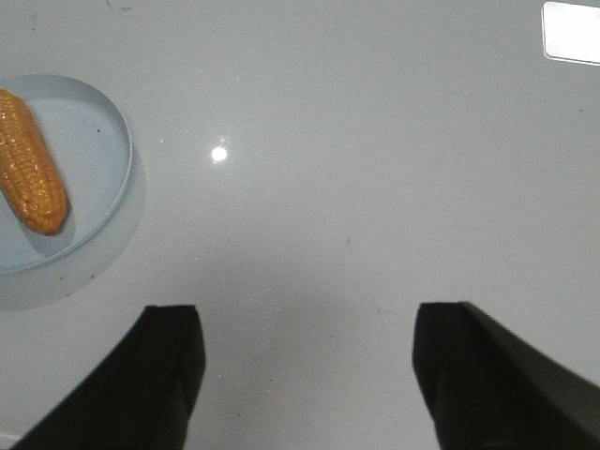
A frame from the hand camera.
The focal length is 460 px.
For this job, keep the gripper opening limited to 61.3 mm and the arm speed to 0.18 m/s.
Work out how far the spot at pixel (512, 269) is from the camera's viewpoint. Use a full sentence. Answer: The spot at pixel (512, 269) has a depth from the camera of 36.4 centimetres.
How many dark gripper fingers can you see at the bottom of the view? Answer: Two
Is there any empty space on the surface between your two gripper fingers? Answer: Yes, the surface between the fingers is empty.
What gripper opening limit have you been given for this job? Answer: The gripper opening limit is 61.3 mm.
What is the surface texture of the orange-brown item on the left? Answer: Bumpy, with kernel-like rows
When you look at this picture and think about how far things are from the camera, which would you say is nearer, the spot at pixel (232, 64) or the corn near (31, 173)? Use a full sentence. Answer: In the comparison between the spot at pixel (232, 64) and the corn near (31, 173), the closer to the camera is the corn near (31, 173).
